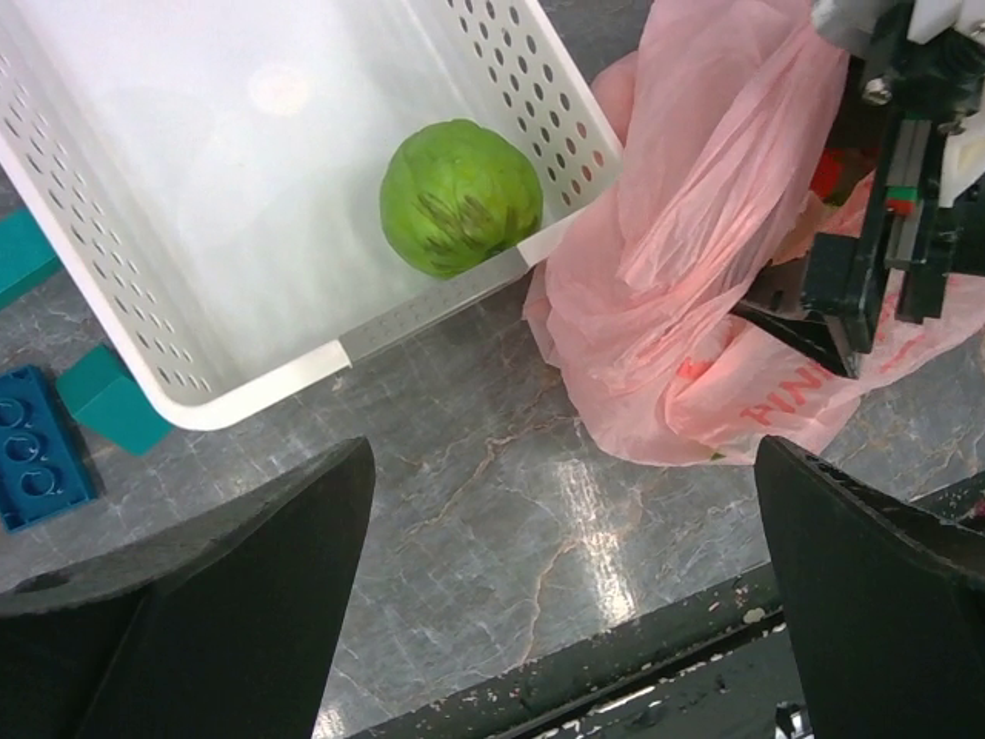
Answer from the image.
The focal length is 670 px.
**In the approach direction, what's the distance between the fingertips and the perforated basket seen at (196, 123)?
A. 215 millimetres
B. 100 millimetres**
A.

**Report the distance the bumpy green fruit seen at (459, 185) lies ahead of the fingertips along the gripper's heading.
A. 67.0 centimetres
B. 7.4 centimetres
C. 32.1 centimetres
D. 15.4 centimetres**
D.

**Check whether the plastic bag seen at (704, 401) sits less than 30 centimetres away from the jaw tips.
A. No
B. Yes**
B.

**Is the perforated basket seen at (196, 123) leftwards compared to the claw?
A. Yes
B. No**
A.

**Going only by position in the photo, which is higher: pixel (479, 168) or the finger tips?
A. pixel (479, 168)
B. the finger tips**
A.

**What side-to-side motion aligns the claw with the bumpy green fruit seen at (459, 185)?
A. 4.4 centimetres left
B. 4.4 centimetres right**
A.

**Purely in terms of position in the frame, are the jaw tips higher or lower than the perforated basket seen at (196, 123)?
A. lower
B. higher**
A.

